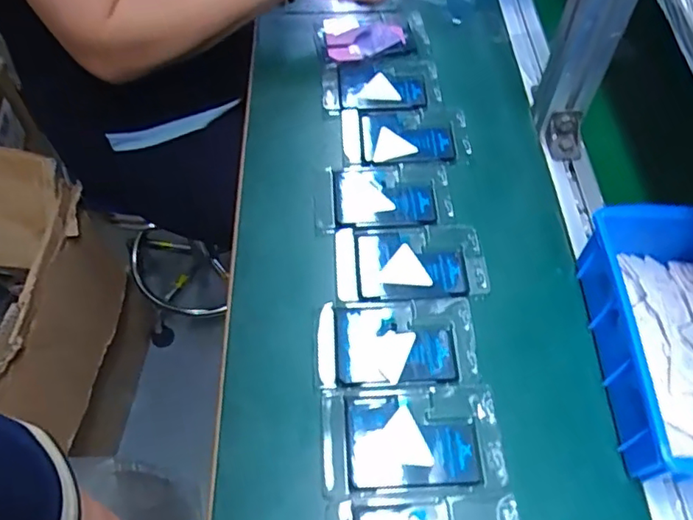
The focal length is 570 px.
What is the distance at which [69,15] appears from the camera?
56.7cm

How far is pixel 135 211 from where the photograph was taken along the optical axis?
865 millimetres

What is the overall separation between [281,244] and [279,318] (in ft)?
0.236

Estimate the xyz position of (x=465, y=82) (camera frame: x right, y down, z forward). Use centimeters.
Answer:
(12.7, -19.1, 61.0)

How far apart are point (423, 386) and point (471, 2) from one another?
0.475 meters

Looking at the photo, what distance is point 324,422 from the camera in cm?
41.6

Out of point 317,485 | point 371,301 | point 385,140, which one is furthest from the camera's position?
point 385,140

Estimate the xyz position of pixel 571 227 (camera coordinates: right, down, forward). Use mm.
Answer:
(202, -29, 510)

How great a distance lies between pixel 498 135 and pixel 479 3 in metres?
0.207

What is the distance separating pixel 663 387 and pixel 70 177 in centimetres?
82.3

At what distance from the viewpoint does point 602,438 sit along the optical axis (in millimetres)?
414

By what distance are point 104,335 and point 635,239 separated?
0.766m

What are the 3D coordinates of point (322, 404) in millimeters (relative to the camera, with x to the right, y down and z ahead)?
(-18, 109, 426)

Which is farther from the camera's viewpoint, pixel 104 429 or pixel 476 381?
pixel 104 429

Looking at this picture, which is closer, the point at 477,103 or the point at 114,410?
the point at 477,103

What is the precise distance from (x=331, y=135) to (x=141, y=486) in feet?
1.672

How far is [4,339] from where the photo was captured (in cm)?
69.5

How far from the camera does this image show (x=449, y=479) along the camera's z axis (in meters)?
0.389

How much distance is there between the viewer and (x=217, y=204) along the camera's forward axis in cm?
84.9

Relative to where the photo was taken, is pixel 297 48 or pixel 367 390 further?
pixel 297 48

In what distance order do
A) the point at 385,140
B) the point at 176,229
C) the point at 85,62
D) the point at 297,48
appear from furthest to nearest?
the point at 176,229
the point at 297,48
the point at 85,62
the point at 385,140

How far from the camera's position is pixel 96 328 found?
2.881 ft

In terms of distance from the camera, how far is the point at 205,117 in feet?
2.555
